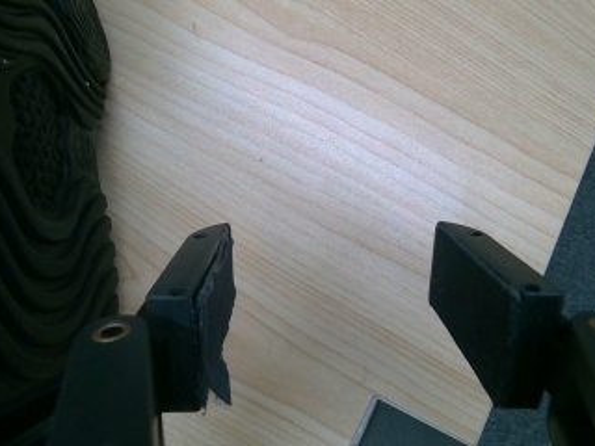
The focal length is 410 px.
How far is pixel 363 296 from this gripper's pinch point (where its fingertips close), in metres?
0.053

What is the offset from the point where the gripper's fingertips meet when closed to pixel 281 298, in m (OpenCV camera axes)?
(-0.015, 0.022, 0.042)

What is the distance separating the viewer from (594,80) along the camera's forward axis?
192 millimetres

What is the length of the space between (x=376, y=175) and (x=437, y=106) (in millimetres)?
45

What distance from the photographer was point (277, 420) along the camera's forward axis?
144 millimetres

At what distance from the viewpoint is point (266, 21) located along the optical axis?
0.179 meters

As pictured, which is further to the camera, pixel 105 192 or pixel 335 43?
pixel 335 43

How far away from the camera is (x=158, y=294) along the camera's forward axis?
7.0cm

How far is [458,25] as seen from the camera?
0.624 feet

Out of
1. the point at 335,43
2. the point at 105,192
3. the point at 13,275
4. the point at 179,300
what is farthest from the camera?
the point at 335,43

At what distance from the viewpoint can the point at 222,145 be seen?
165mm

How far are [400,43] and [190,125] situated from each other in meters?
0.102

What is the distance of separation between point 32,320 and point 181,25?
13.4 centimetres

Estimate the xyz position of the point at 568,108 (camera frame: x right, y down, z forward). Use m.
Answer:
(0.126, -0.053, 0.187)

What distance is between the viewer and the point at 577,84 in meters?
0.190

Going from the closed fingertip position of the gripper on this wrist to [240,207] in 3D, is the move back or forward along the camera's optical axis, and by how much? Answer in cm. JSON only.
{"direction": "forward", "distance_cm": 4.8}

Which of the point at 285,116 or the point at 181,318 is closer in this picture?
the point at 181,318

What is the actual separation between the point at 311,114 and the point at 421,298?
88 mm

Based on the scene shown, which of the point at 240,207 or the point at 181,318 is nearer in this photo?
the point at 181,318

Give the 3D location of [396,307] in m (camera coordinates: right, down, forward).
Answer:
(0.039, 0.033, 0.158)

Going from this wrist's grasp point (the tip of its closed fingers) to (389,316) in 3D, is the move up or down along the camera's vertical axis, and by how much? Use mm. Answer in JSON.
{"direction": "down", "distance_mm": 30}

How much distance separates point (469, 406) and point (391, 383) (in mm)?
32

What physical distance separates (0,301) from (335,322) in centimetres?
10.5

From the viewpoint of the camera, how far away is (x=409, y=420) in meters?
0.148

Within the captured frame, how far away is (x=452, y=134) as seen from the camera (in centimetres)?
17.7

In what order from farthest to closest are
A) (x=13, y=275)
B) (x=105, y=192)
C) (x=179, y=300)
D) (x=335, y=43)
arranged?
(x=335, y=43)
(x=105, y=192)
(x=13, y=275)
(x=179, y=300)

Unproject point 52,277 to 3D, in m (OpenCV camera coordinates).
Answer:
(-0.066, 0.015, 0.109)
